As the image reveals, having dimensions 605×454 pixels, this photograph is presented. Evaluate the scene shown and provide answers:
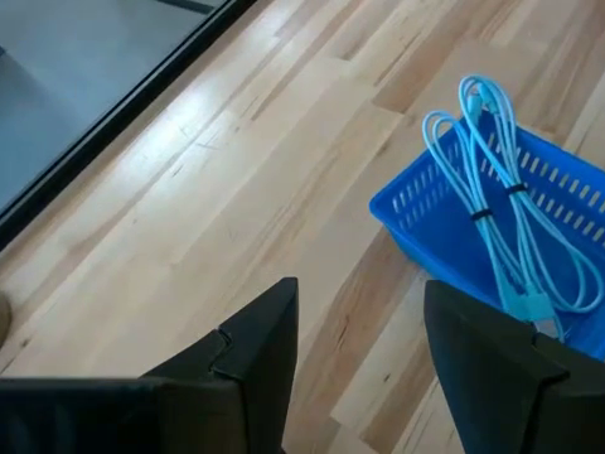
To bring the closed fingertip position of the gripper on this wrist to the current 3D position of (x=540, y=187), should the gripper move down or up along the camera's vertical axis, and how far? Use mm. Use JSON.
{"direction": "up", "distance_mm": 48}

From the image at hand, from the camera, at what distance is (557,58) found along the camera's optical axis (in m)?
0.369

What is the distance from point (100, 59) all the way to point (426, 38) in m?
2.482

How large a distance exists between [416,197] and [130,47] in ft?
8.417

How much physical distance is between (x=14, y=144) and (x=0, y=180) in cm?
24.5

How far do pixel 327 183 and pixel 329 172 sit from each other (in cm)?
1.3

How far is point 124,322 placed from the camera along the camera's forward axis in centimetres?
34.6

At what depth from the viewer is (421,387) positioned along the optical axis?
0.858 ft

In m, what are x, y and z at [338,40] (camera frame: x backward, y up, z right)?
(-0.460, 0.210, 0.041)

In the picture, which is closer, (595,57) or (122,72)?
(595,57)

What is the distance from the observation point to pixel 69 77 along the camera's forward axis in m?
2.386

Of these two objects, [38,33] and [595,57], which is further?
[38,33]

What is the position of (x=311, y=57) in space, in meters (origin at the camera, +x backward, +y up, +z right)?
(-0.456, 0.189, 0.011)

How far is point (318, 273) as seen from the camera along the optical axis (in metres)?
0.323

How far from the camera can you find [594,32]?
0.375 meters

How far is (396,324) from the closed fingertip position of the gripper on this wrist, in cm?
19.2

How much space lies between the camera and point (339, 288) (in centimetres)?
31.2

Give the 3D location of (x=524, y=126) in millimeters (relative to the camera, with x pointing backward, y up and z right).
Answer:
(-340, 86, 191)

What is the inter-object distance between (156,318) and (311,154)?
0.198 m

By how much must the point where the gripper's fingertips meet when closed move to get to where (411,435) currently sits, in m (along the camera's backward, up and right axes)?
(-0.141, -0.110, 0.053)

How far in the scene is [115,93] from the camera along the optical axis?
218.7cm

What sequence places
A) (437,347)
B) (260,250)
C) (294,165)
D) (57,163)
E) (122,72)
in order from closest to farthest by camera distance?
(437,347) → (260,250) → (294,165) → (57,163) → (122,72)

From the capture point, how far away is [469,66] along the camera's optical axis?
1.285ft

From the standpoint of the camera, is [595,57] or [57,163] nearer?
[595,57]

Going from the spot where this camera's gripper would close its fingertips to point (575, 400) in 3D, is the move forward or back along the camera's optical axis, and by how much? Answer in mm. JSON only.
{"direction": "back", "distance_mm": 61}

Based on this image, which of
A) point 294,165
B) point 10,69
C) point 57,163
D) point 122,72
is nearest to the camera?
point 294,165

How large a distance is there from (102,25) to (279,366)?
3090 mm
